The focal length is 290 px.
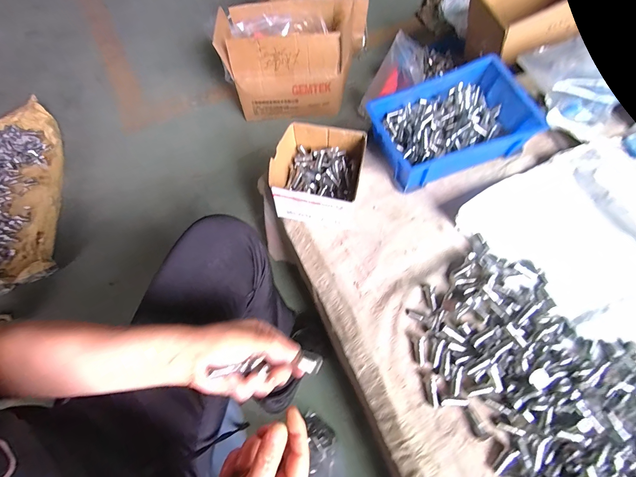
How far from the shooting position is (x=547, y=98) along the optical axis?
59.5 cm

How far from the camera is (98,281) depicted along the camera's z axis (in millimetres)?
795

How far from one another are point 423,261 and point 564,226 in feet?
0.835

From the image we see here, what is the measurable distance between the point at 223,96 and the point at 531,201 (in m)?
1.141

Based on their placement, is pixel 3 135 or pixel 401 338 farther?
pixel 3 135

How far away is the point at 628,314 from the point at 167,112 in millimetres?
1447

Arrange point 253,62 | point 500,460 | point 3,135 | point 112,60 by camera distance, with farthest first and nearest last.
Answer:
1. point 112,60
2. point 3,135
3. point 253,62
4. point 500,460

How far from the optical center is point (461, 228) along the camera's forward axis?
1.603ft

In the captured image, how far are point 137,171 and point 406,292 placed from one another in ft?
3.266

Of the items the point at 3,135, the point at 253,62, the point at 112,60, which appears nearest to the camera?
the point at 253,62

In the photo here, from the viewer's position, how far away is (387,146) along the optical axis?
53.7 cm

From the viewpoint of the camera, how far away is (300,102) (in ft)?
3.314

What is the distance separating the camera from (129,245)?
2.820 ft

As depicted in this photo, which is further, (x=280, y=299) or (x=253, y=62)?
(x=253, y=62)

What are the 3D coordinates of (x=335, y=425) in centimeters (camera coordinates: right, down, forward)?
(3.8, 40.4, 62.5)

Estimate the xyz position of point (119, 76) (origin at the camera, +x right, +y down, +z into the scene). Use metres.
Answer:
(-0.886, -0.724, 1.296)

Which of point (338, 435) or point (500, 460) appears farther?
point (338, 435)

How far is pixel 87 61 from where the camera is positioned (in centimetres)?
134.7

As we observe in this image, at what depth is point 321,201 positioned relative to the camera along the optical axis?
0.439 meters

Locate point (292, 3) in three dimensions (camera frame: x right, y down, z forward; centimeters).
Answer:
(-8.4, -77.6, 95.6)

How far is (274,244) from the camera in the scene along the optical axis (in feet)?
2.378

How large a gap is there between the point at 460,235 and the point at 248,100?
2.755ft

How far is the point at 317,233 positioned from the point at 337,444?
17.83 inches
